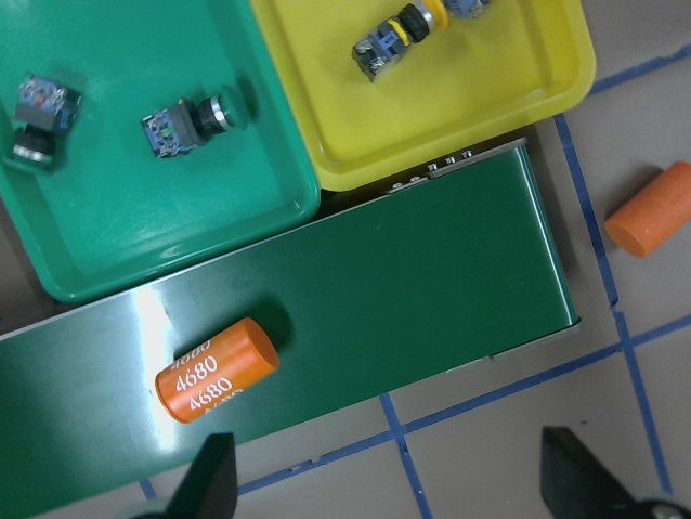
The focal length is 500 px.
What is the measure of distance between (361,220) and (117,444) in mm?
266

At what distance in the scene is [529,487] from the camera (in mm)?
509

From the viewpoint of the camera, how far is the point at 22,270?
455 millimetres

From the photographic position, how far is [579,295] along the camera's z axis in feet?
1.579

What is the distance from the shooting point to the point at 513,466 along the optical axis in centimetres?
50.4

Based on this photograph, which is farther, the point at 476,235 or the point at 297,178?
the point at 297,178

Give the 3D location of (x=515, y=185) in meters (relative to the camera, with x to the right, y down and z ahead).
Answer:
(0.133, -0.058, 0.394)

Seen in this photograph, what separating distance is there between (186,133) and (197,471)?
33.5cm

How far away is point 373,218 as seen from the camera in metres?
0.391

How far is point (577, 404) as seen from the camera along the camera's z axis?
49.7 centimetres

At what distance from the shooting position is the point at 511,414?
0.495 metres

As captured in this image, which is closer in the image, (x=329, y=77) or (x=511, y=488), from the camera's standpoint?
(x=329, y=77)

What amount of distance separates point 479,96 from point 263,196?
0.211 meters

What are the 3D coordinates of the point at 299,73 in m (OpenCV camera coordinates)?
(-0.040, -0.162, 0.438)

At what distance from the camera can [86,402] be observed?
399 millimetres

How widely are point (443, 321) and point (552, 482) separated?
26.7 cm

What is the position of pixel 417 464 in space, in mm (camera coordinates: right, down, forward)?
(72, 204, 499)

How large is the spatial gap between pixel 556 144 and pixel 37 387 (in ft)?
1.593

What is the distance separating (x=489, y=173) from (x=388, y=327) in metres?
0.144

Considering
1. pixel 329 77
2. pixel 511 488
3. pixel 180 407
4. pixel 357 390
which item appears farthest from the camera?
pixel 511 488

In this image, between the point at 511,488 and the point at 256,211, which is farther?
the point at 511,488

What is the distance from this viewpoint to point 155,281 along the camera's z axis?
15.56 inches

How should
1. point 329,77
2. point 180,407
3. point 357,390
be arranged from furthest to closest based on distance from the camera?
point 329,77, point 357,390, point 180,407
